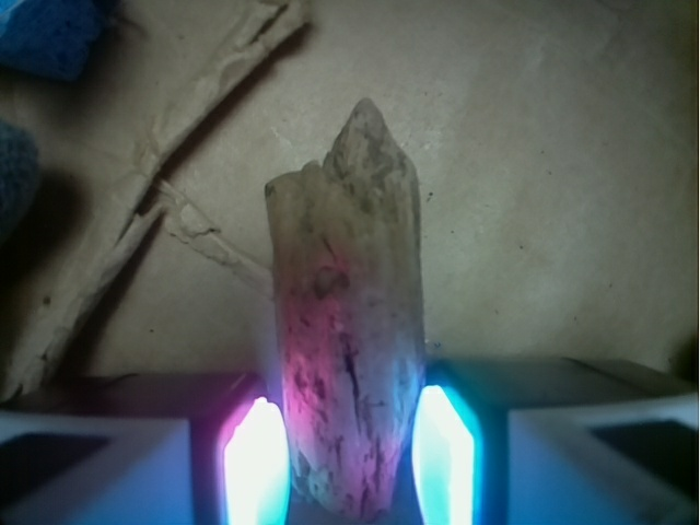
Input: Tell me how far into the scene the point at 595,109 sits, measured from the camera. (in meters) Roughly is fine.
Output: 0.07
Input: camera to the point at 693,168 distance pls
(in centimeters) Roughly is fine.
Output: 7
